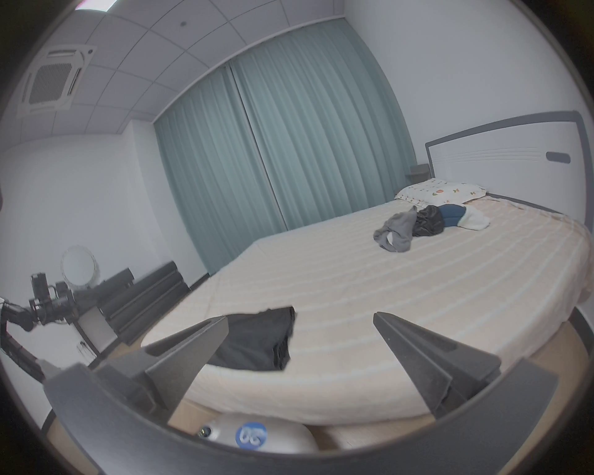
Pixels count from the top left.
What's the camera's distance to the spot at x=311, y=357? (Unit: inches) It's 12.4 in away.
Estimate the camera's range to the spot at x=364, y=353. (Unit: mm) The depth is 276 mm.
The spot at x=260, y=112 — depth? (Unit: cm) I'd say 154.8 cm.
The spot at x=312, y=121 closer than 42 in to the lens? no
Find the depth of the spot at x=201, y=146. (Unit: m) 1.811 m from the camera.
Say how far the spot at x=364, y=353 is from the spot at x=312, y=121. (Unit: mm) They're about 1929 mm apart.
